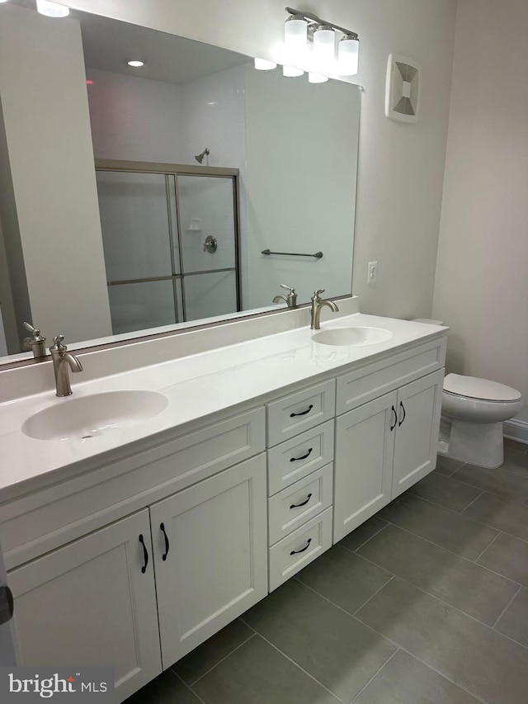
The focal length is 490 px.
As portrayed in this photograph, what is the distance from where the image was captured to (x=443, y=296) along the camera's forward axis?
3211 millimetres

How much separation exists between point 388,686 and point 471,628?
399 millimetres

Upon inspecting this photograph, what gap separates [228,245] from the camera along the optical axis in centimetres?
200

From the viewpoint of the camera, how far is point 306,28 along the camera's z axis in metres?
1.97

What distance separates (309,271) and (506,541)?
148 cm

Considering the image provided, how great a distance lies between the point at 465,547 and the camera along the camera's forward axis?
2070 millimetres

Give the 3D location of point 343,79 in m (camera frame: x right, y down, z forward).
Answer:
(0.37, -1.25, 2.24)

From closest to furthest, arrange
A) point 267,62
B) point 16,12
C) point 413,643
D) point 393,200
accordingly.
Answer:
point 16,12
point 413,643
point 267,62
point 393,200

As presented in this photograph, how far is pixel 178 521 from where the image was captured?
1.29m

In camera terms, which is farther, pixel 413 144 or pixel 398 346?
pixel 413 144

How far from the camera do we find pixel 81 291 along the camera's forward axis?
5.08ft

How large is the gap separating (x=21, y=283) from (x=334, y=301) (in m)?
1.49

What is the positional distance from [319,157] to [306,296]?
2.16 ft

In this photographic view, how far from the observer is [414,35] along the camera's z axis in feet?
8.34

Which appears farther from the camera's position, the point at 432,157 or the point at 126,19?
the point at 432,157

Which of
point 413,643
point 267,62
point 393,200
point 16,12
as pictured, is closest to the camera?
point 16,12

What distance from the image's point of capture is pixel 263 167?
6.82 ft

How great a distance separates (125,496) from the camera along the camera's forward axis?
1.17m

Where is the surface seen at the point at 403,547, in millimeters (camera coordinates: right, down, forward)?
(594, 830, 2070)

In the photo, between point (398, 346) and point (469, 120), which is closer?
point (398, 346)

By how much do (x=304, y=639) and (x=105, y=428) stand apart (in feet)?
3.18

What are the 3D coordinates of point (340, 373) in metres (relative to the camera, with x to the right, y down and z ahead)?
(0.27, 0.08, 1.73)

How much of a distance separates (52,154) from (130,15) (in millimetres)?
514
